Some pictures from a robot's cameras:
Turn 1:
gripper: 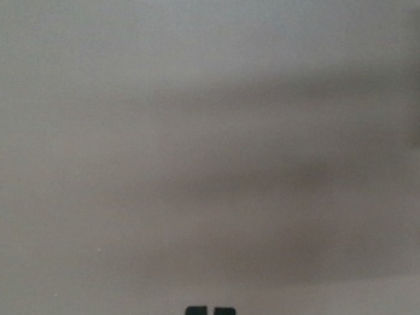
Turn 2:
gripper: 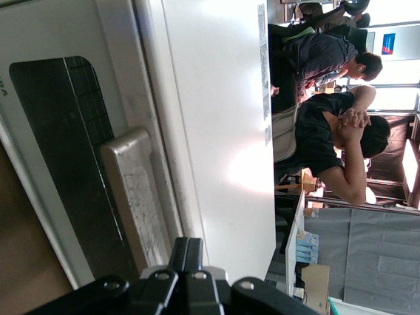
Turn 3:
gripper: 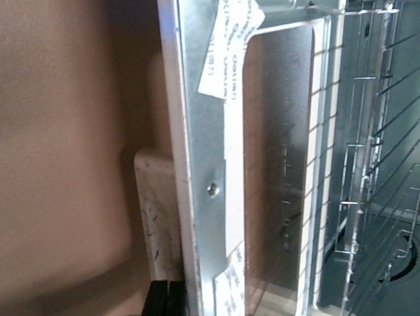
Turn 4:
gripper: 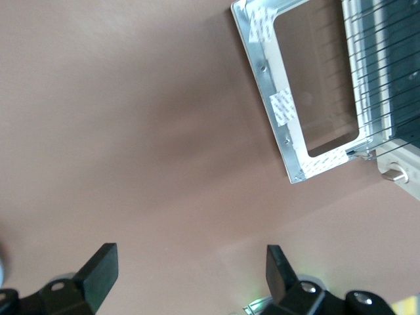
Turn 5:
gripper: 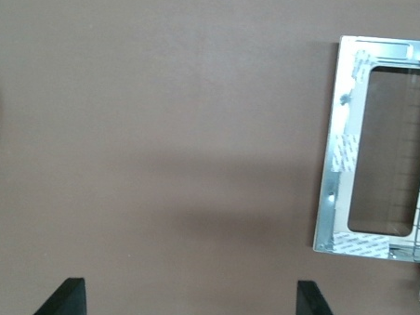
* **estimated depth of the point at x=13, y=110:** 51.3 centimeters
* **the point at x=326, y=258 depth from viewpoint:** 52.2 centimeters
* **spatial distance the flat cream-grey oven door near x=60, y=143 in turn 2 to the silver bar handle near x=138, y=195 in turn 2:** 15.1 centimeters
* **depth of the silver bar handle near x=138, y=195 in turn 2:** 15.9 centimeters
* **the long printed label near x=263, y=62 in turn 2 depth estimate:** 29.4 centimeters
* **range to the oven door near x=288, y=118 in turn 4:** 36.2 centimeters
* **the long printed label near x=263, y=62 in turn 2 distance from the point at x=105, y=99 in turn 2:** 18.5 centimeters
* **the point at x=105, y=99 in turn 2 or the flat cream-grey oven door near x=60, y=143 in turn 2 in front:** The point at x=105, y=99 in turn 2
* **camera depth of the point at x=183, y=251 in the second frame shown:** 13.2 centimeters
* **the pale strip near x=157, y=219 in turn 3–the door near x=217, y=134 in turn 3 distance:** 4.3 centimeters
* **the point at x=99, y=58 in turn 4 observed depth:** 31.6 centimeters
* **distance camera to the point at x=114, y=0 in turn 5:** 48.0 centimeters
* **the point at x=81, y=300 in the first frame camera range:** 58.3 centimeters
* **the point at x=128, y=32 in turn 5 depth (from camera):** 48.5 centimeters
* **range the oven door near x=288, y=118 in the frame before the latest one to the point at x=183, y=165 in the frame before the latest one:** 17.7 centimeters
